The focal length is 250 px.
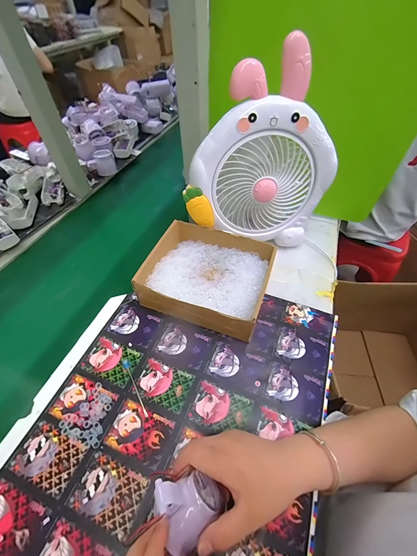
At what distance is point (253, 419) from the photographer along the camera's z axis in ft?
1.113

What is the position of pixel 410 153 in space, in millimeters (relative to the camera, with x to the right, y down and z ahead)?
(532, -327, 652)

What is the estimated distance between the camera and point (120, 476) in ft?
0.999

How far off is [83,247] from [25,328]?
25.1 cm

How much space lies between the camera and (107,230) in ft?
2.395

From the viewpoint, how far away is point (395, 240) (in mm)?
908

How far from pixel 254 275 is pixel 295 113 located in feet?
0.857

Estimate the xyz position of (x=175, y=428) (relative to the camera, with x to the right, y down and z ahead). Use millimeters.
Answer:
(-45, 206, 336)

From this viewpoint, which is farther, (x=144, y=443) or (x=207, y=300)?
(x=207, y=300)

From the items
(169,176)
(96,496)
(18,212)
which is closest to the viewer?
(96,496)

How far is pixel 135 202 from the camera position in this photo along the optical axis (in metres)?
0.743

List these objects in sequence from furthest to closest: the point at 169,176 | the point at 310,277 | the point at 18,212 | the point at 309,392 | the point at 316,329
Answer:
1. the point at 169,176
2. the point at 18,212
3. the point at 310,277
4. the point at 316,329
5. the point at 309,392

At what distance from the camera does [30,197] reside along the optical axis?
0.611m

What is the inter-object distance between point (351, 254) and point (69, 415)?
106.0 centimetres

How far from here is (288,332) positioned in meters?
0.422

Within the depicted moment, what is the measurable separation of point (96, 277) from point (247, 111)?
0.552 meters

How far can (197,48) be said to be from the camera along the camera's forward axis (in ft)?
1.135

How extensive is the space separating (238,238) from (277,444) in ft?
1.065

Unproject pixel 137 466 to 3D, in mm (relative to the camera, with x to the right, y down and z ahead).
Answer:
(-90, 237, 311)

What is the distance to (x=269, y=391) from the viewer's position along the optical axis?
364 millimetres

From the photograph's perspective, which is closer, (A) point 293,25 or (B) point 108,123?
(A) point 293,25

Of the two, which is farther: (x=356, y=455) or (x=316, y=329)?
(x=316, y=329)

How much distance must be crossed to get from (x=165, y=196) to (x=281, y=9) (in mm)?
448
